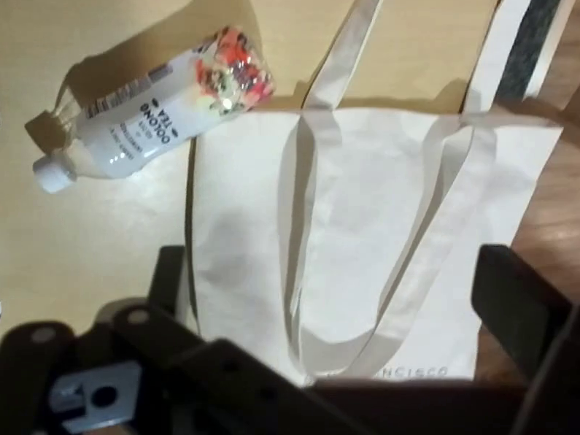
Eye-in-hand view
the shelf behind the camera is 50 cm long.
Work out how far the spot at (468, 17) is from the camera's viewpoint. -> 0.521m
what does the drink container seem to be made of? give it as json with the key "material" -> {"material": "plastic"}
Given the white tote bag at (239, 219) and the bottle at (158, 113), return the one closer to the camera. -> the bottle
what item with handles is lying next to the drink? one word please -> bag
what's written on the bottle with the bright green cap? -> the cap is actually white, not green, and the label says oolong tea.
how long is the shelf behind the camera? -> the shelf behind the camera is 50 cm long.
Is the spot at (356, 308) more distant from the camera than 0.3m? Yes or no? -> yes
